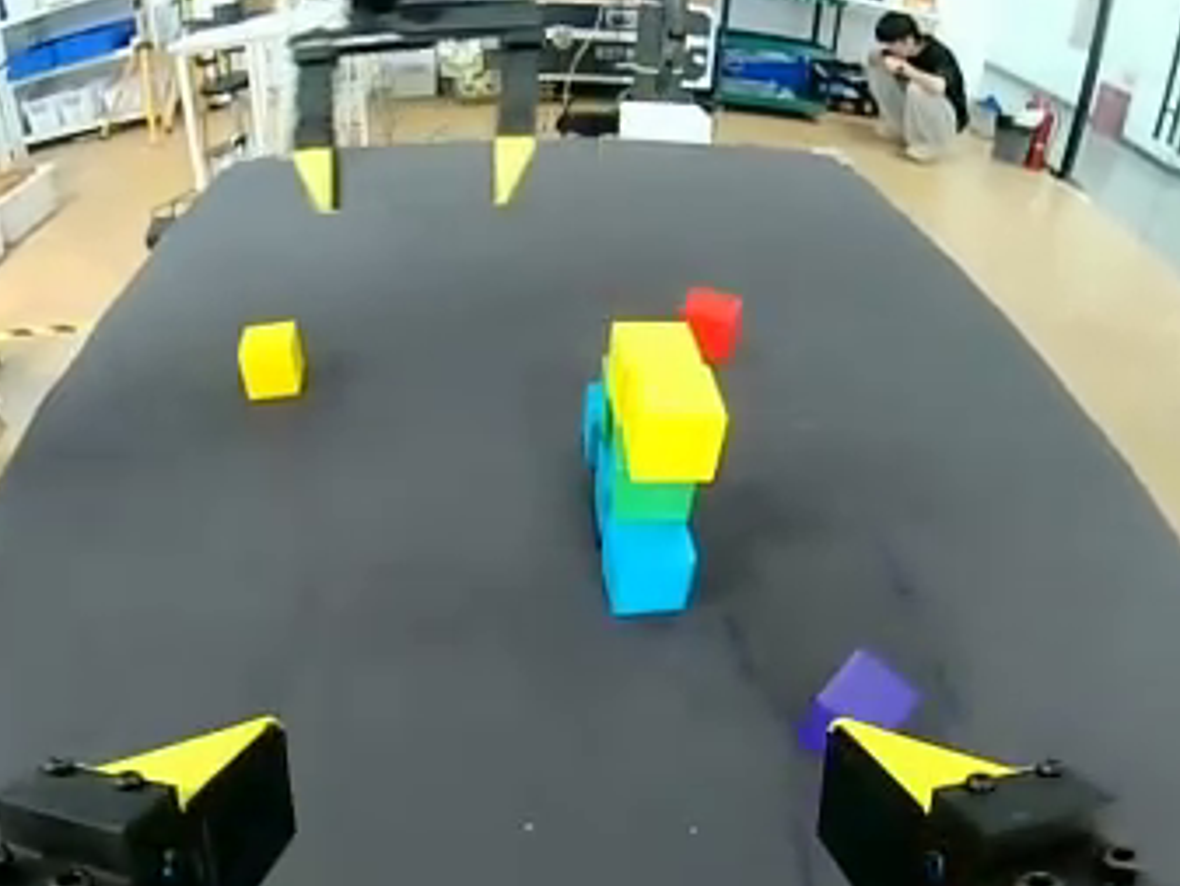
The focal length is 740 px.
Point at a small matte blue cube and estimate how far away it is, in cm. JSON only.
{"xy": [649, 558], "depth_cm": 27.6}
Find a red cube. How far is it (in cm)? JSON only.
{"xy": [712, 313], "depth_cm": 41.3}
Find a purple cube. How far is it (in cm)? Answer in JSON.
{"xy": [866, 691], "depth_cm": 23.2}
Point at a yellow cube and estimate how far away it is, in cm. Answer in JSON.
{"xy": [667, 393], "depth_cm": 25.1}
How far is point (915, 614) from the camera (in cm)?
29.4
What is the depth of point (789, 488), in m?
0.350
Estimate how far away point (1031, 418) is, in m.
0.406
